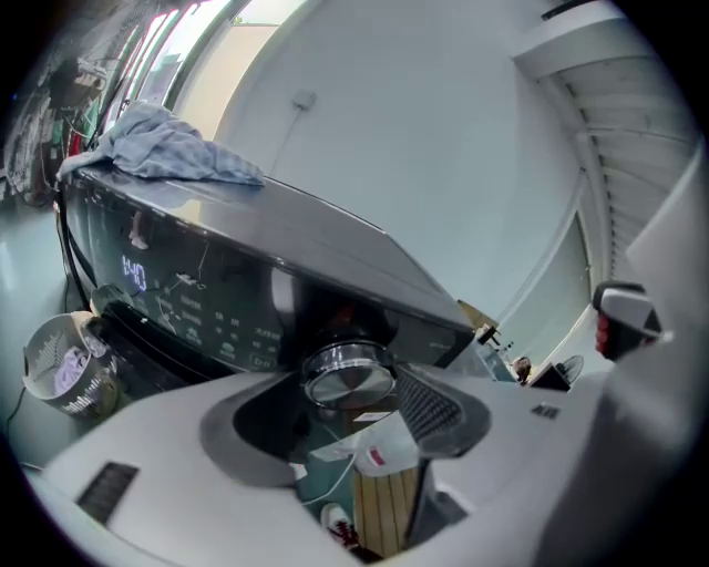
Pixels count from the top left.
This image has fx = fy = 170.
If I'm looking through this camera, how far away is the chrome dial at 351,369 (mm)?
102 mm.
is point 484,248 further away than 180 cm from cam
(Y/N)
N.
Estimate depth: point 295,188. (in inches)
Its depth is about 16.8 in.
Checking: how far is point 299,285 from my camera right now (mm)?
Estimated at 83 mm.
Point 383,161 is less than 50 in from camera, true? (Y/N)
Y.
